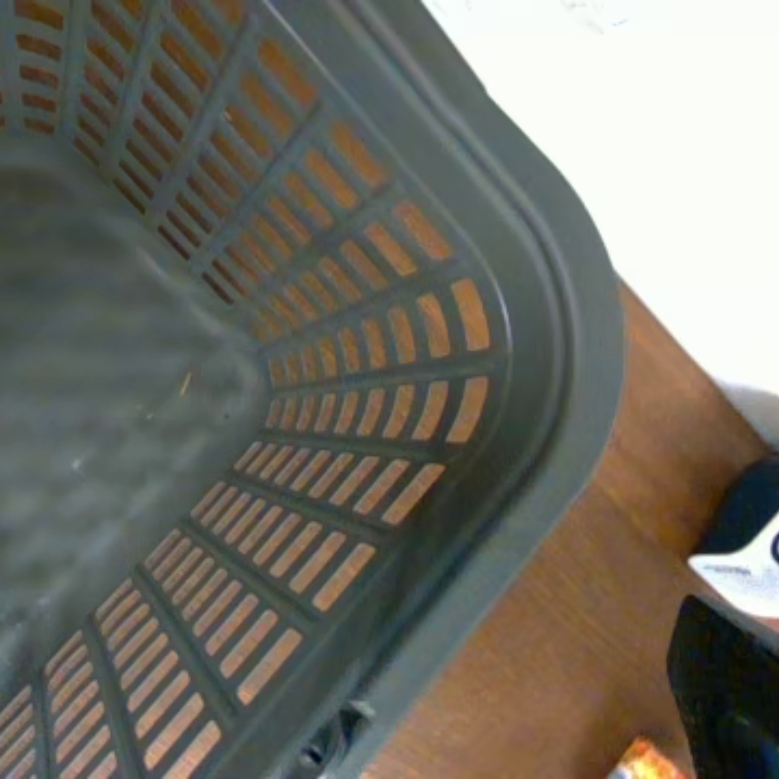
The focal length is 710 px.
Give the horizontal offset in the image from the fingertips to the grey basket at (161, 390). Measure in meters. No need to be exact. 0.10 m to the left
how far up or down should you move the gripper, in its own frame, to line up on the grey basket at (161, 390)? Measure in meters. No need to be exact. 0.11 m down
